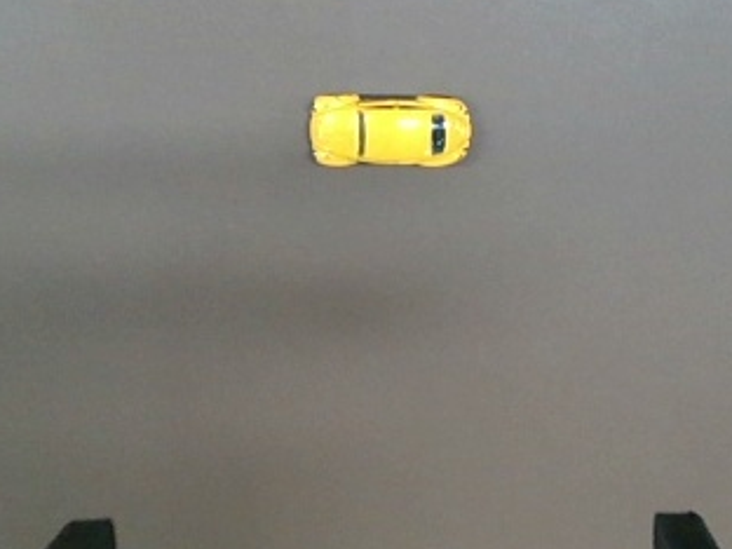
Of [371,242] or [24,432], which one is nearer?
[371,242]

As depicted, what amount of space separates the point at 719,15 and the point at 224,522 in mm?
512

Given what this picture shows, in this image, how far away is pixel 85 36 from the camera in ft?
2.056

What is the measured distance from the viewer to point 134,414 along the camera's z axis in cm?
70.2

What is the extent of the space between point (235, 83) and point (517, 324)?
0.257m

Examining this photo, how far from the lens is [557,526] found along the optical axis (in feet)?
2.222

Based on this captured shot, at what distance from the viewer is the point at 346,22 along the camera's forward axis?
598 mm

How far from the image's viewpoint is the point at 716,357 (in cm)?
62.4

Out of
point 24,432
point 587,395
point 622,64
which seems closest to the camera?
point 622,64

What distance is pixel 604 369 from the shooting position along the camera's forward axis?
63.9cm

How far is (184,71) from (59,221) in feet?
0.473

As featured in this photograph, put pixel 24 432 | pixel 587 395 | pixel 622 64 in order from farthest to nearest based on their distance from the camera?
pixel 24 432 → pixel 587 395 → pixel 622 64

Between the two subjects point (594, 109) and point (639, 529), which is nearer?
point (594, 109)

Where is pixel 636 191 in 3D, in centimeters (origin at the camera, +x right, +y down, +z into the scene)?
(18.4, -5.7, 60.1)

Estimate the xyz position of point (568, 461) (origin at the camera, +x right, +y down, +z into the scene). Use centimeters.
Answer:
(14.8, 13.5, 66.2)

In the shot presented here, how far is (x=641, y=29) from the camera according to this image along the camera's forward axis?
0.570m

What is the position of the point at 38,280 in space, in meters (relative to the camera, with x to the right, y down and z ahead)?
(-0.235, 0.003, 0.683)

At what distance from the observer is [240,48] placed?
61.3 cm

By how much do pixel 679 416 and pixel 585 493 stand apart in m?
0.090

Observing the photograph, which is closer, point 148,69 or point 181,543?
point 148,69

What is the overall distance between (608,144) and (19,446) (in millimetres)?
492

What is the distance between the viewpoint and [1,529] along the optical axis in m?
0.746

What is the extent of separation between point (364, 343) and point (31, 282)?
9.70 inches
